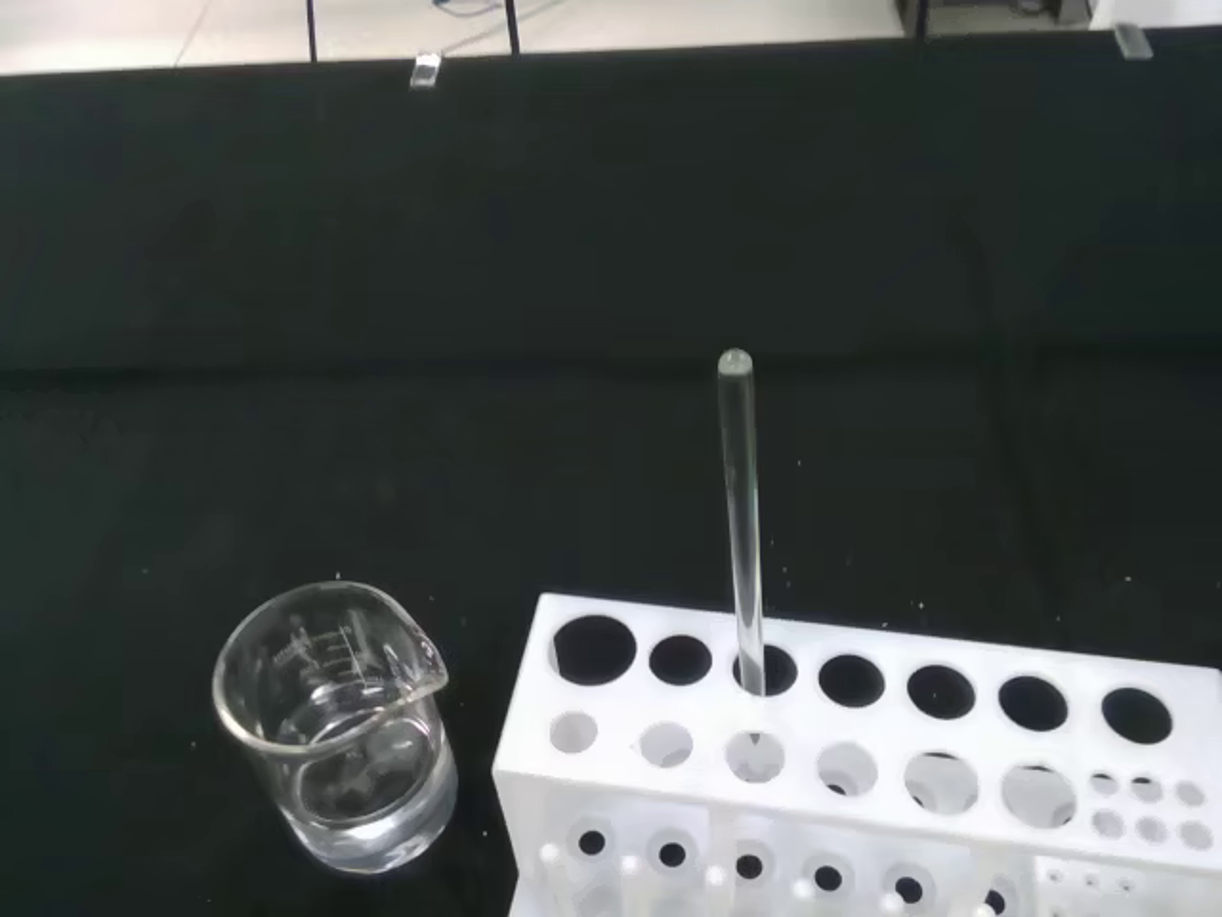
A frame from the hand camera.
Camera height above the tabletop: 423 millimeters
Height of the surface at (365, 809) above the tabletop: 45 millimeters
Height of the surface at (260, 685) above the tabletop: 73 millimeters
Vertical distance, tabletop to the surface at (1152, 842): 89 millimeters
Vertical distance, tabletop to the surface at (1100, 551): 0 millimeters
